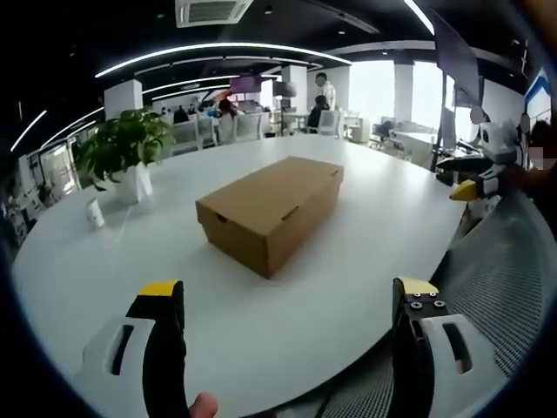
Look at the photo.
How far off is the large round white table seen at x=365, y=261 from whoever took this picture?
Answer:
roughly 0.29 meters
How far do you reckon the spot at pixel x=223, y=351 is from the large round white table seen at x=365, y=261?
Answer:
roughly 0.26 meters
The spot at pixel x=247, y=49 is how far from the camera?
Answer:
roughly 3.57 meters
